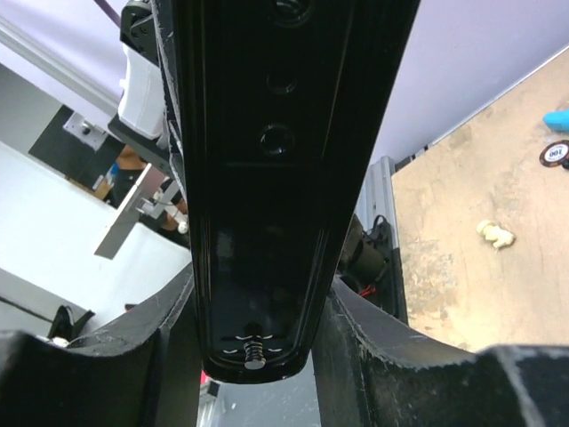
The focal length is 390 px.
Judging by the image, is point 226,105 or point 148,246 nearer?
point 226,105

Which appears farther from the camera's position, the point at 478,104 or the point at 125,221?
the point at 125,221

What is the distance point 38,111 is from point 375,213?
3.177 metres

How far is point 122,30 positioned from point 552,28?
672 mm

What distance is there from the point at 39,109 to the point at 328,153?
3603 millimetres

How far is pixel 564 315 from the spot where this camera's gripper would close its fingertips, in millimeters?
393

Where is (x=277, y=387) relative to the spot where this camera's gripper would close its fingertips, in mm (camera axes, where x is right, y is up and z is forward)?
(-2, -290, 553)

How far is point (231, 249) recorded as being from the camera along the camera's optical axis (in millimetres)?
84

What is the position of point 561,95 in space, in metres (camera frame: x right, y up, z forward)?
(0.386, 0.164, 0.559)

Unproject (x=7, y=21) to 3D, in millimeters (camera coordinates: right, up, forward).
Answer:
(-552, 382, 734)

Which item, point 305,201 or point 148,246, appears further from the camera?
point 148,246

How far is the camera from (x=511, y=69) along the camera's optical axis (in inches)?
26.98

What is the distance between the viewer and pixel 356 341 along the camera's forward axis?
73 millimetres

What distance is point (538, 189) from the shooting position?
505mm

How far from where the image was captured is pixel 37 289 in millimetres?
2419

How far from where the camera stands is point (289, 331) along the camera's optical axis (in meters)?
0.104

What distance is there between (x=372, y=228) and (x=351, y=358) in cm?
67.3

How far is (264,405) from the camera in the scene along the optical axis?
2.308 feet

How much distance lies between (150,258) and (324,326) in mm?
3032

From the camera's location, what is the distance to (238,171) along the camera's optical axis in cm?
7.1

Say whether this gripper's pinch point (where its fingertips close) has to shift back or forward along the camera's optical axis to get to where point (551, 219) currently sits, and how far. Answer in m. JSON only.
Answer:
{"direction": "forward", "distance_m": 0.320}

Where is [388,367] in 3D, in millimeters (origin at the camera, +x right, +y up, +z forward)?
(14, -21, 52)

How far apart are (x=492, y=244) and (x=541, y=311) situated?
0.374 feet

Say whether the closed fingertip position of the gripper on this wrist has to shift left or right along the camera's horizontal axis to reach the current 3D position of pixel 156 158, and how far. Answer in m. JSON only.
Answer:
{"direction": "left", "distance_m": 0.152}

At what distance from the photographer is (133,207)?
4.322 feet

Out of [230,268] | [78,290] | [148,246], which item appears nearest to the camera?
[230,268]

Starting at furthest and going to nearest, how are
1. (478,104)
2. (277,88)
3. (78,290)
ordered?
(78,290)
(478,104)
(277,88)
